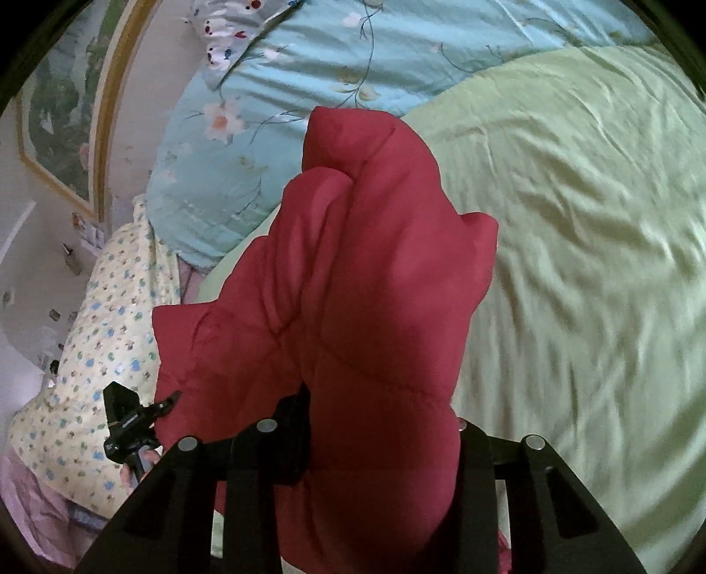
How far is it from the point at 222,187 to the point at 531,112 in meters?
0.61

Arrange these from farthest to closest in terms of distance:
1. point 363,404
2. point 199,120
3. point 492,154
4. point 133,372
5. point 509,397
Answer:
1. point 133,372
2. point 199,120
3. point 492,154
4. point 509,397
5. point 363,404

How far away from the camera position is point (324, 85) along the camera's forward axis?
340 mm

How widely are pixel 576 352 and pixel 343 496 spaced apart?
0.15 meters

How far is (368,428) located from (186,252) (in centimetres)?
93.6

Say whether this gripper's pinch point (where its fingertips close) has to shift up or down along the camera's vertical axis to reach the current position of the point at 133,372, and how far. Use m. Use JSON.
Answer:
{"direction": "down", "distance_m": 0.169}

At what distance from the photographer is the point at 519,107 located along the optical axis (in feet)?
0.72

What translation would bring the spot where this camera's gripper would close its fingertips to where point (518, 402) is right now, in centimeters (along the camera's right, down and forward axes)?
(10.1, 2.7, 1.1)

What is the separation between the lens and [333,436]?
74mm

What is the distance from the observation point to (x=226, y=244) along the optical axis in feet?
2.38

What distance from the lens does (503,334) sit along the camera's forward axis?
171mm

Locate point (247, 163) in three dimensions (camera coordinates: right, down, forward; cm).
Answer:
(-22.7, -28.6, 47.6)

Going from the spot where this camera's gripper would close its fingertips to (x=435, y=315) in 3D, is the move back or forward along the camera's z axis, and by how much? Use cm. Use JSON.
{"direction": "back", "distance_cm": 4.6}

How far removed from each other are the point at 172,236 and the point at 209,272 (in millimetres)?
191

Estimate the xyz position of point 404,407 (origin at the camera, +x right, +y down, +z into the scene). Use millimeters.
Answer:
(13, 30, 71)

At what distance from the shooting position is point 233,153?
0.46 m

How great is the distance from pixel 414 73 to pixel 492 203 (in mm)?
272

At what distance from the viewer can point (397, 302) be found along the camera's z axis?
82mm

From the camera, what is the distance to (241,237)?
692 mm

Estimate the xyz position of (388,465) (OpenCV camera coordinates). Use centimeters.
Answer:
(0.8, 4.3, 6.1)

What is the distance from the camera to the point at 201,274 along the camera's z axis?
87.9 cm

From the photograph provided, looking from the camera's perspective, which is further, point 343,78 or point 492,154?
point 343,78

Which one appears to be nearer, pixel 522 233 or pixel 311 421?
pixel 311 421

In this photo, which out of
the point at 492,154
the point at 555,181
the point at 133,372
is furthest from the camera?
the point at 133,372

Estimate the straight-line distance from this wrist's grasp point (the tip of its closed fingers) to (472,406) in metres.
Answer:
0.09

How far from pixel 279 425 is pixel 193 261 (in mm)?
925
